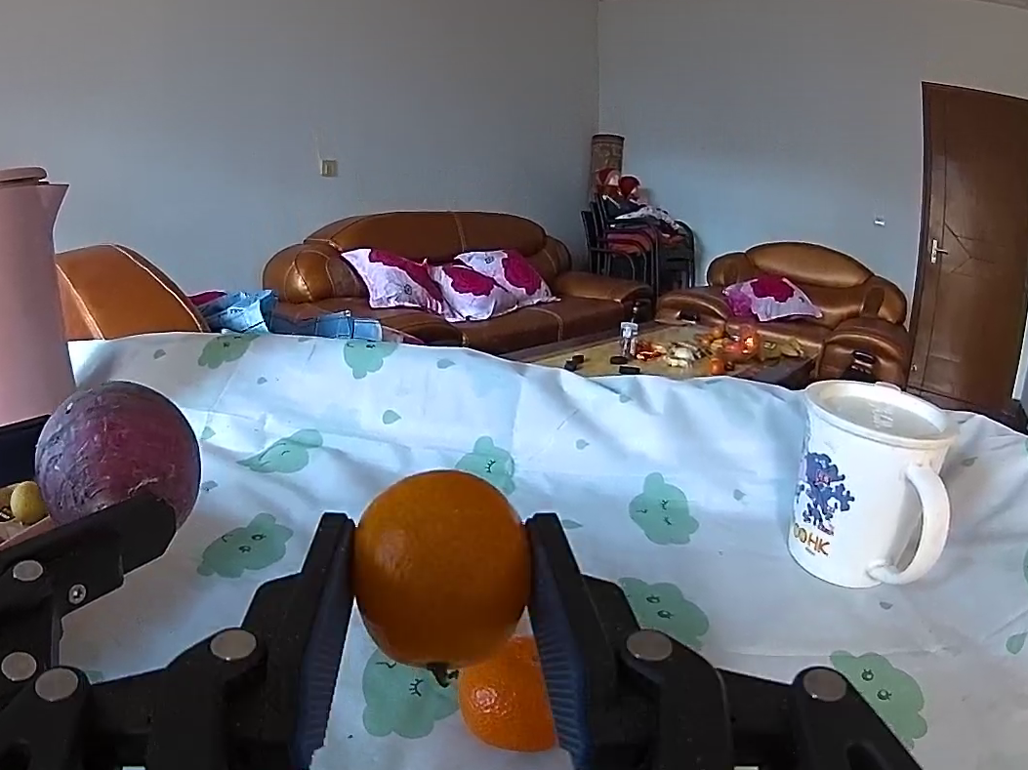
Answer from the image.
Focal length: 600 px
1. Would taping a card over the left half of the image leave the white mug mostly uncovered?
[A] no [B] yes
B
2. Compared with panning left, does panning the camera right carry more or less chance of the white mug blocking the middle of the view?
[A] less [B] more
B
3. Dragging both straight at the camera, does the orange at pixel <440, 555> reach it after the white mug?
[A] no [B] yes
A
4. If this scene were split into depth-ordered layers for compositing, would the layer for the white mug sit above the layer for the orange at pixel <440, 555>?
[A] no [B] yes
A
